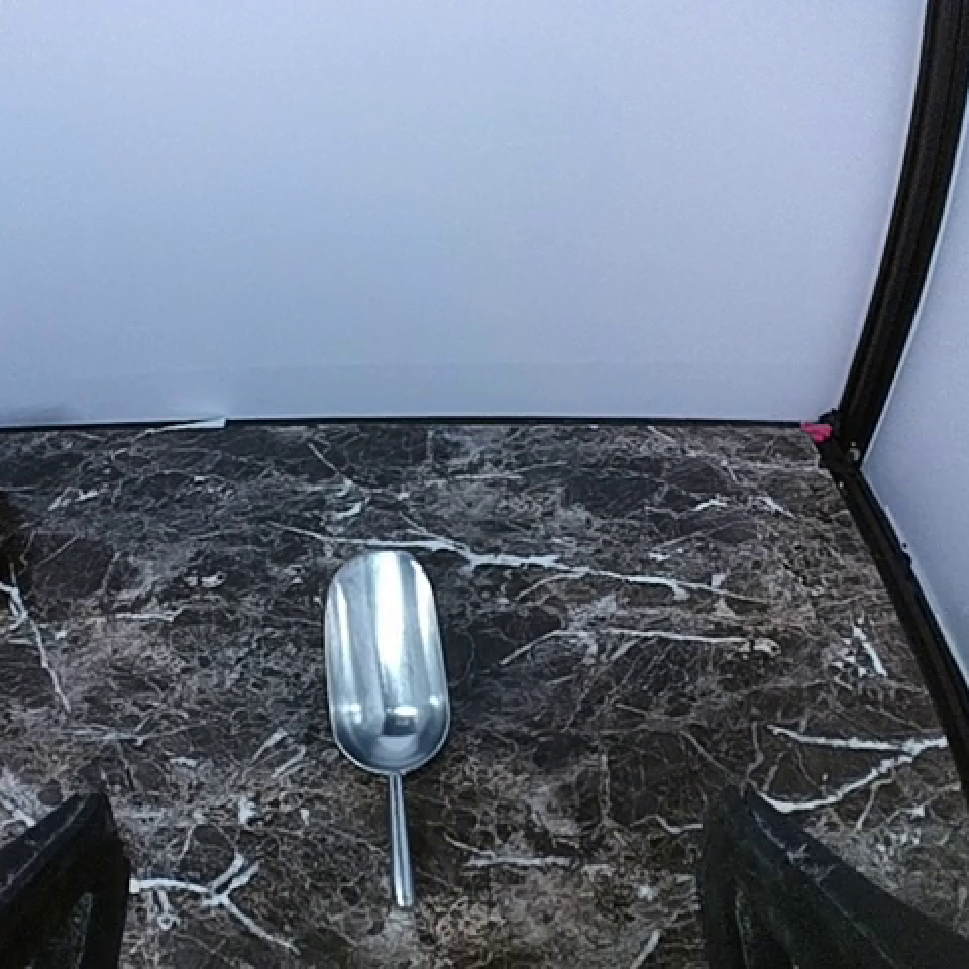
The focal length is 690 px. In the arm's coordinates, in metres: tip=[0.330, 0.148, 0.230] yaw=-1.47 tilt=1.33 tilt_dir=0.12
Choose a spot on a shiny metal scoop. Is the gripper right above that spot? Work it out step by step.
Shiny metal scoop: pixel (384, 667)
Going straight down, the gripper lands: below the image
Error right in the image: about -0.024 m
Error up in the image: about 0.154 m
Image right, in the arm's axes = (cos(yaw), sin(yaw)) = (cos(-1.47), sin(-1.47)) = (0.101, -0.995)
Image up, in the arm's axes = (-sin(yaw), cos(yaw)) = (0.995, 0.101)
Move = error right * image right + error up * image up = -0.024 * (0.101, -0.995) + 0.154 * (0.995, 0.101) = (0.151, 0.039) m
Target = tip + move = (0.330, 0.148) + (0.151, 0.039) = (0.481, 0.187) m
Distance to move = sqrt(0.151^2 + 0.039^2) = 0.156 m
Lined up (within 0.02 m)? 0.156 >= 0.02, so no
